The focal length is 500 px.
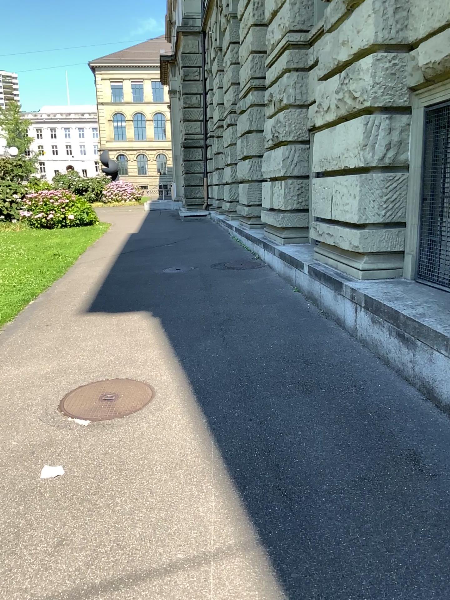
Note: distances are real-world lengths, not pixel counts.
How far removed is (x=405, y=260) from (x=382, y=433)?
225 cm

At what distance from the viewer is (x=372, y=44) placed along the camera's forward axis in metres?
4.47

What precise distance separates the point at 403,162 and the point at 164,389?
291 centimetres

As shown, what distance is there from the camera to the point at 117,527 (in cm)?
224

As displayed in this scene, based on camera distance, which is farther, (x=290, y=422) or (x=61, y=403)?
(x=61, y=403)

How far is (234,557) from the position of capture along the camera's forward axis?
6.67 ft

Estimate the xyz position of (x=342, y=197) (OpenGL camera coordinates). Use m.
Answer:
(1.16, 0.95, -4.92)

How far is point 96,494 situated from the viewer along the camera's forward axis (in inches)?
97.6

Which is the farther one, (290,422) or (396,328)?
(396,328)

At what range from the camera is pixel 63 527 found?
7.40 feet

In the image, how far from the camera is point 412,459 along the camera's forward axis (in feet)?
8.59

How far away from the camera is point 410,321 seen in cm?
352

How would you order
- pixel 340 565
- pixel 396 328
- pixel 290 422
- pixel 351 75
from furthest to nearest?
1. pixel 351 75
2. pixel 396 328
3. pixel 290 422
4. pixel 340 565

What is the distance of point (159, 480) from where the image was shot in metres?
2.57

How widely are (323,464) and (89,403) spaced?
169 cm

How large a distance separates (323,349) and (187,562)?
258 centimetres

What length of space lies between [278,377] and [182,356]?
3.17 feet

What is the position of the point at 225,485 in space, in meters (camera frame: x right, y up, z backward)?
(0.00, -0.96, -2.51)

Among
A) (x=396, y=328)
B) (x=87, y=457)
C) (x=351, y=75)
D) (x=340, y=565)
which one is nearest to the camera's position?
(x=340, y=565)

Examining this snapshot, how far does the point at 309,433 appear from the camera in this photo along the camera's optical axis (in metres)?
2.93

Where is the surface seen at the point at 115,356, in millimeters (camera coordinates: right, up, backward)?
(-981, -565, -4488)

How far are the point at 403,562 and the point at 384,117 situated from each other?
12.3 feet

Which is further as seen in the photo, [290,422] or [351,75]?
[351,75]
